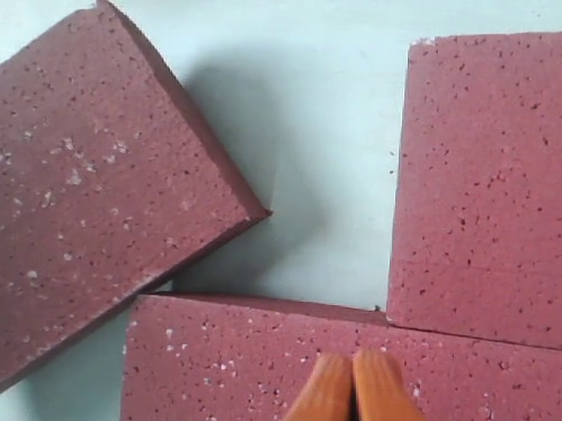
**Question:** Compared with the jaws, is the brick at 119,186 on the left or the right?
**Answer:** left

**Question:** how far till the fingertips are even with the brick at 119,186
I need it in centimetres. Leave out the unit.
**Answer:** 13.3

